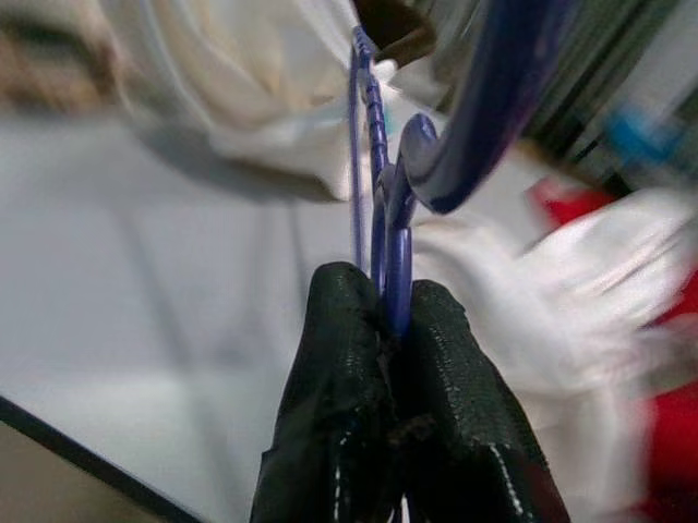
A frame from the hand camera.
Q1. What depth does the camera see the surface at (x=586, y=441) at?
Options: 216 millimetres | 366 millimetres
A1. 216 millimetres

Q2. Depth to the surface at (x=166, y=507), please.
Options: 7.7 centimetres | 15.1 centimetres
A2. 15.1 centimetres

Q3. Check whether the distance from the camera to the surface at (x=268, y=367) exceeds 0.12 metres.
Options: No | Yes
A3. Yes

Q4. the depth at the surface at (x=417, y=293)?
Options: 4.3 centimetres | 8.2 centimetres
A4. 8.2 centimetres

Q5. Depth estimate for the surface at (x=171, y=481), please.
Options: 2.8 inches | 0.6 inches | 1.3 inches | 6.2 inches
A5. 6.2 inches

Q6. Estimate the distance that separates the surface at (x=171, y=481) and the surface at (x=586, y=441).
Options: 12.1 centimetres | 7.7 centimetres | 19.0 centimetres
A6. 19.0 centimetres

